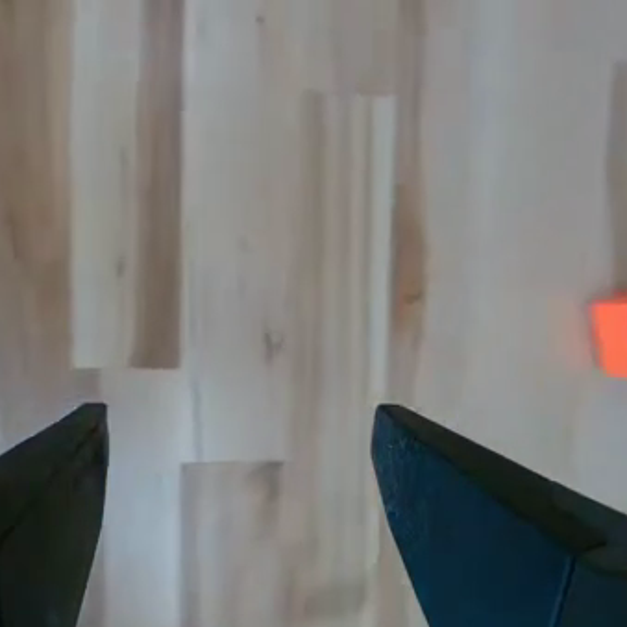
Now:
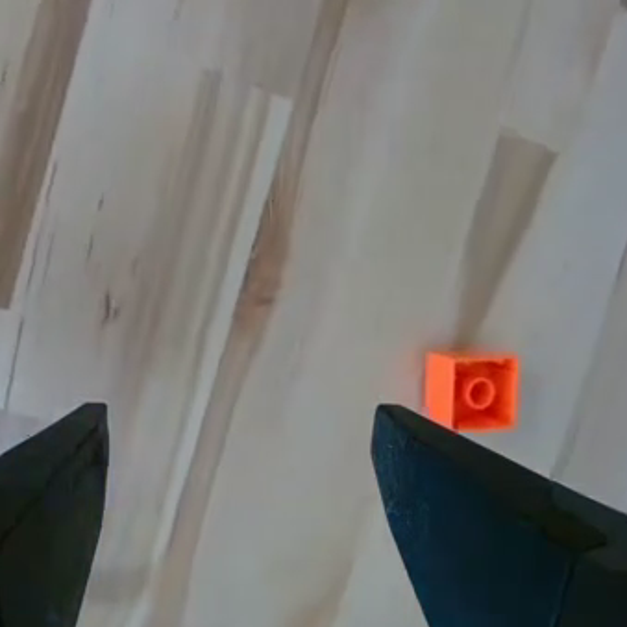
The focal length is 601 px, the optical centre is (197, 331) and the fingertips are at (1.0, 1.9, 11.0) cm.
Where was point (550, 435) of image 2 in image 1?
out of view
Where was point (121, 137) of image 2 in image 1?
[242, 182]
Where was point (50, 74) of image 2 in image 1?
[164, 143]
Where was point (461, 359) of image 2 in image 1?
out of view
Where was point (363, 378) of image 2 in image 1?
[531, 349]
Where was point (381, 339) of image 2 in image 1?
[539, 305]
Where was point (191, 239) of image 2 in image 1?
[331, 258]
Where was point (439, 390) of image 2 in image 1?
[616, 339]
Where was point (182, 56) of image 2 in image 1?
[279, 84]
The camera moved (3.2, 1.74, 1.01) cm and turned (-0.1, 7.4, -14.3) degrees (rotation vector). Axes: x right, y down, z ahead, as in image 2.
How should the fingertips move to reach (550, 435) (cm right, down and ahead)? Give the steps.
In image 1: out of view, so can't triangulate
Depth by eye ≈ 29.1 cm
Right of the camera ≈ 17.3 cm
Down from the camera ≈ 5.1 cm
From the fingertips = (right, down, depth) - fingertips = (17.3, 5.1, 29.1) - (1.0, 1.9, 11.0) = (16.3, 3.2, 18.1) cm
Between the fingers? no
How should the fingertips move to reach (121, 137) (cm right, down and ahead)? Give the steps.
In image 1: (242, 182)
Lens distortion: small
Without the rotation = (242, 182) rotated by (0.1, -7.4, 14.3) degrees = (200, 188)
Parallax in x = 200 - 121 = 79 px
Pixels from centre = 200 - 197 = 3 px
Depth = (focal length * move right - pixels from centre * move ahead) / parallax = (601 * 3.2 - 3 * 1.01) / 79 = (1923.2 - 3.03) / 79 = 1920.17 / 79 = 24.3 cm
Right of the camera = (x - centre x) * depth / focal length = (121 - 197) * 24.3 / 601 = -3.1 cm
Down from the camera = (y - centre y) * depth / focal length = (137 - 331) * 24.3 / 601 = -7.8 cm
From the fingertips = (right, down, depth) - fingertips = (-3.1, -7.8, 24.3) - (1.0, 1.9, 11.0) = (-4.1, -9.7, 13.3) cm
Between the fingers? no
